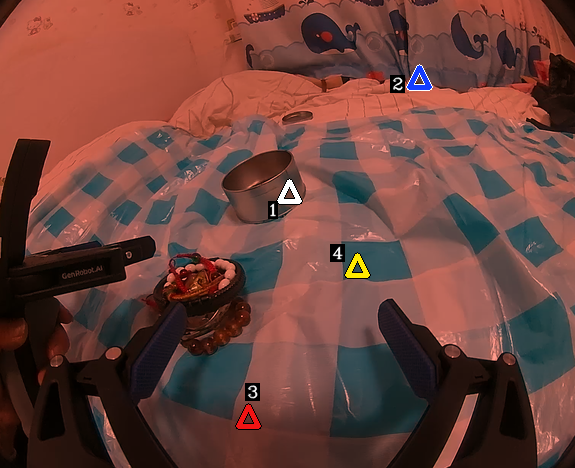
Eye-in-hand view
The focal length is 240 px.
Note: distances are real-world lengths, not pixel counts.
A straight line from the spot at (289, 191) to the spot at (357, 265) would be 12cm long.
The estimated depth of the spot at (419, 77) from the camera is 72cm.
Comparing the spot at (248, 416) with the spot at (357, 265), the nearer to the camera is the spot at (248, 416).
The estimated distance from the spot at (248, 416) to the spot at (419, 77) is 115cm.
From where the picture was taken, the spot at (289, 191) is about 27cm away.
